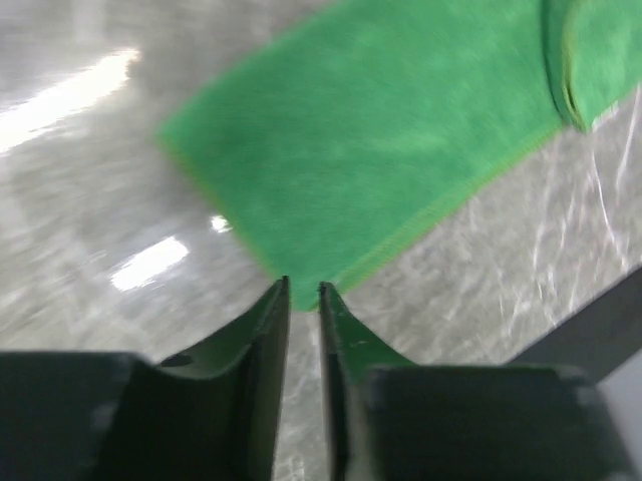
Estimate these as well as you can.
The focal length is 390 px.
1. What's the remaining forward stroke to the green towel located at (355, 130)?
The green towel located at (355, 130): 114 millimeters.
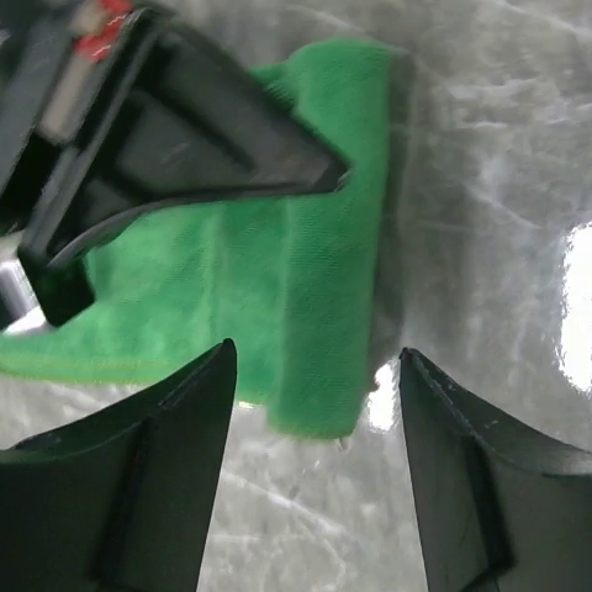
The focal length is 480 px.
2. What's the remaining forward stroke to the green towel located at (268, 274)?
The green towel located at (268, 274): 60 millimeters.
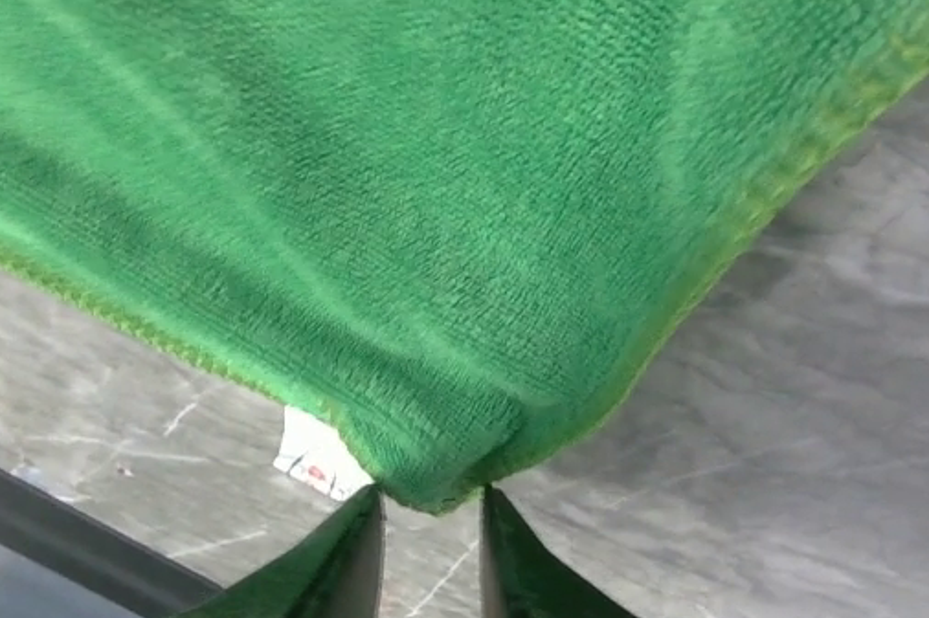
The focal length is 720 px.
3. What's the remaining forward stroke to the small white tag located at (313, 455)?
The small white tag located at (313, 455): 30 millimeters.
